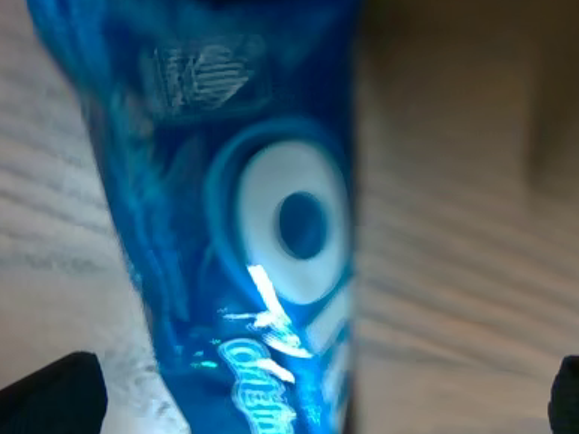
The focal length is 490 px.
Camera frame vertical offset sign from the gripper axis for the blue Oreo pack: up
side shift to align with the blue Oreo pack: 1.7 centimeters to the left
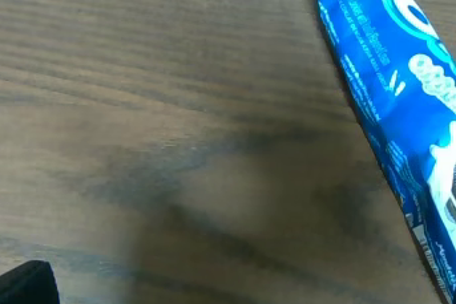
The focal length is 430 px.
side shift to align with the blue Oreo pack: 7.1 centimeters to the right
